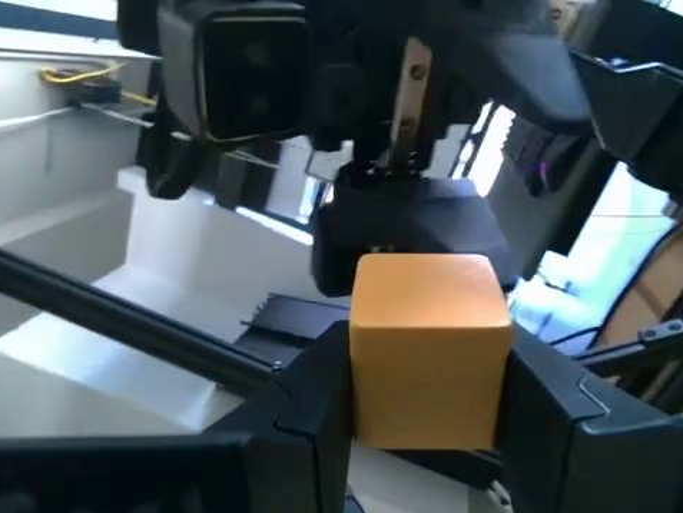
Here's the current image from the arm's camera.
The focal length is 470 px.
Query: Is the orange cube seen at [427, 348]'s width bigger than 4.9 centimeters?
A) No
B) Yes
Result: A) No
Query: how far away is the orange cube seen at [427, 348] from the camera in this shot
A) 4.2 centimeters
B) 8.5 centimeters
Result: B) 8.5 centimeters
